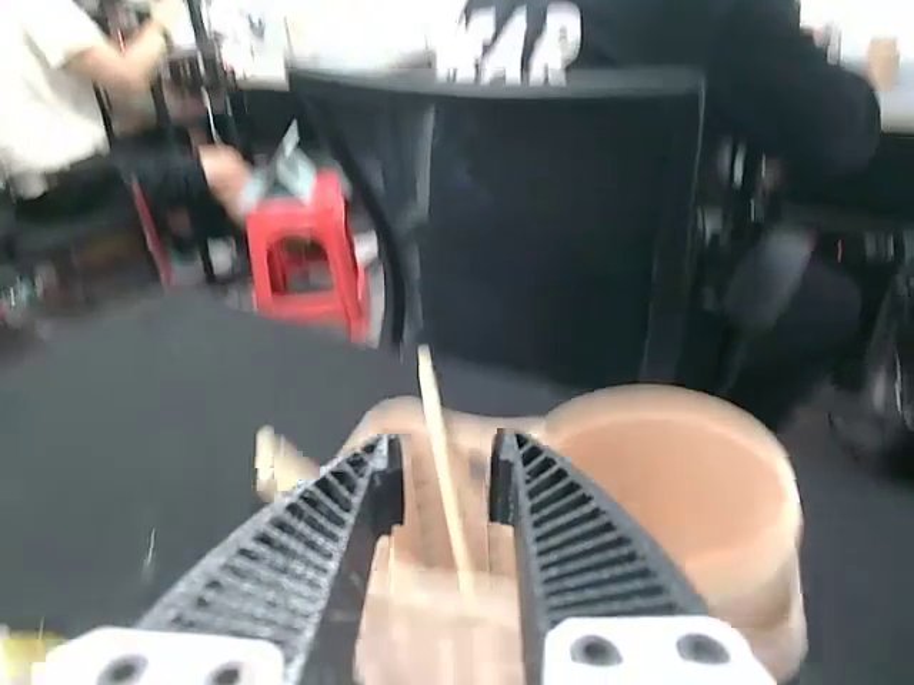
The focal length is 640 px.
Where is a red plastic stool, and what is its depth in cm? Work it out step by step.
Location: (316, 221)
Edges: (251, 265), (355, 254)
Size in the image = sqrt((355 - 251)^2 + (265 - 254)^2) = 105 px
Real size: about 27.3 cm
Distance from the camera = focal length * real size / size in the image = 640 * 27.3 / 105 = 166.4 cm
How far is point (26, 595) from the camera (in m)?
0.356
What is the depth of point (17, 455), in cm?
44.5
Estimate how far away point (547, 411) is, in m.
0.470
